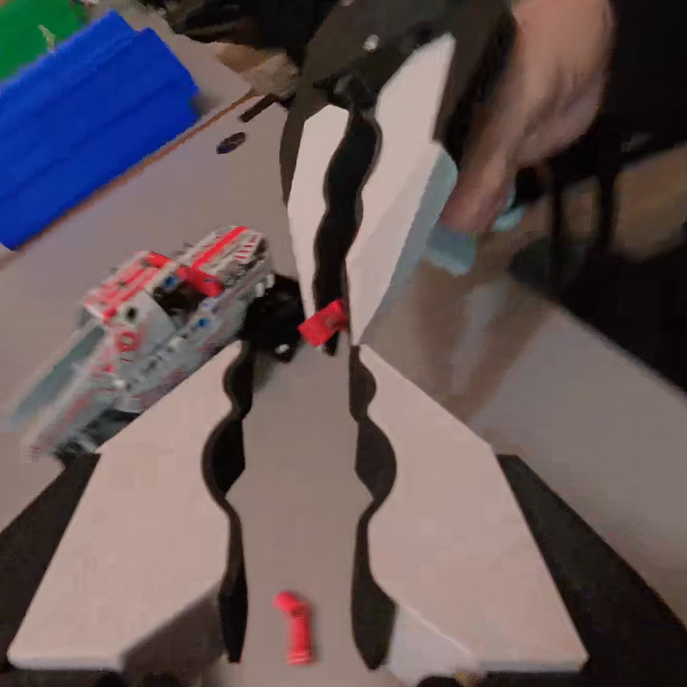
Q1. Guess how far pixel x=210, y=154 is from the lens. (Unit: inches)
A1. 22 in

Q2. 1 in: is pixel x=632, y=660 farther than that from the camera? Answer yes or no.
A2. yes

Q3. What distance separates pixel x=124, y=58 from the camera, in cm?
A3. 57 cm

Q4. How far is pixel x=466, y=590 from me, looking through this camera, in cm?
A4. 7 cm

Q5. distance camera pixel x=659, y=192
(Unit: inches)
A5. 54 in

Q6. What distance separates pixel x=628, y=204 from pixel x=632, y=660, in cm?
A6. 151 cm

